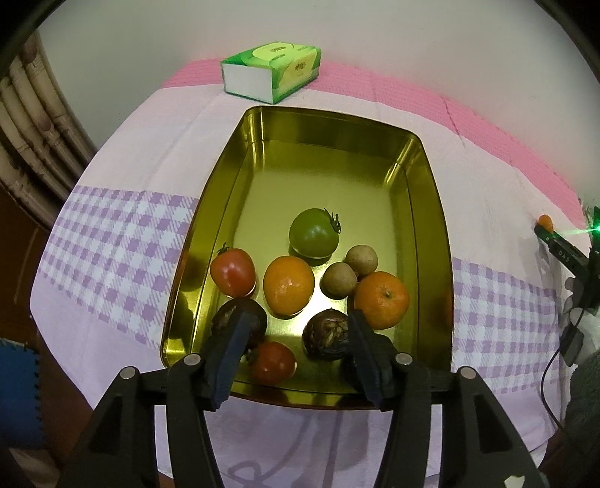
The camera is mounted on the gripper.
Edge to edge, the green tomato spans 4 cm.
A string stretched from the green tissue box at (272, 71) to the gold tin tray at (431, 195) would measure 24 cm.
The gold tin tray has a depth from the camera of 16 cm.
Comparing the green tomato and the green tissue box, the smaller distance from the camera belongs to the green tomato.
